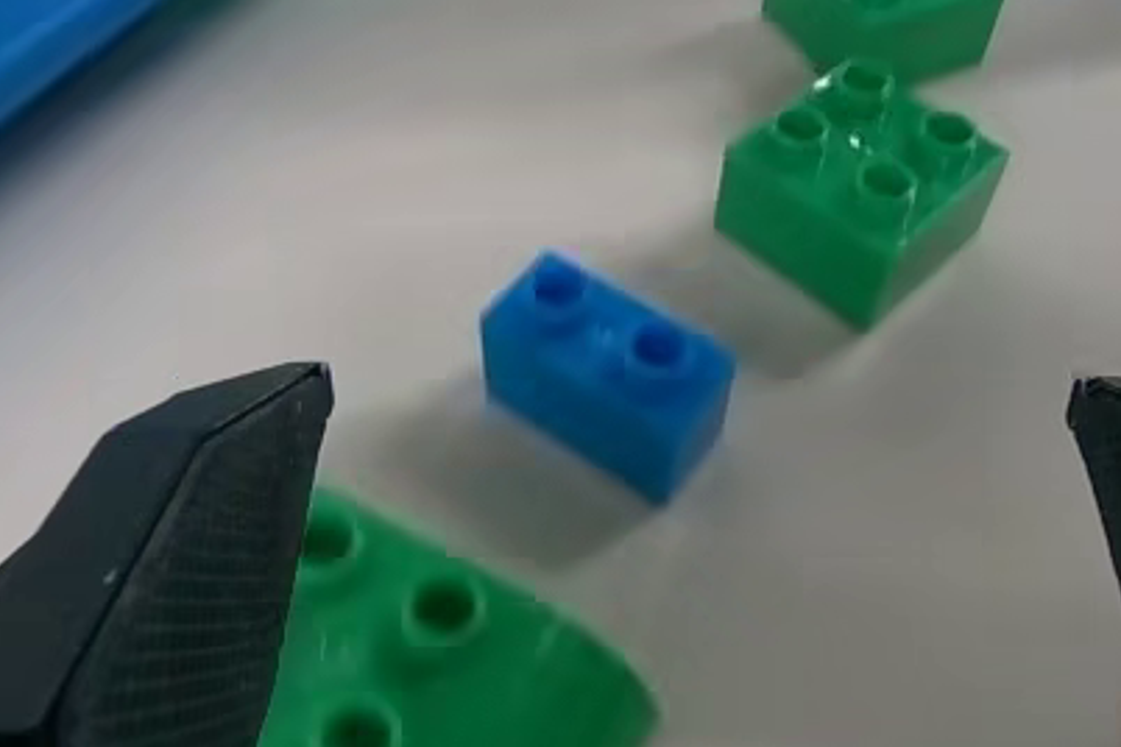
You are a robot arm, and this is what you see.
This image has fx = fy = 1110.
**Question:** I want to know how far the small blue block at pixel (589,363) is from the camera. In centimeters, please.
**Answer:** About 14.7 centimeters.

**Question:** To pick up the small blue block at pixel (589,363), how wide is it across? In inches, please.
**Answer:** 0.9 inches, roughly.

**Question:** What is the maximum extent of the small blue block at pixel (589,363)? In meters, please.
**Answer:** It's about 0.035 meters long.

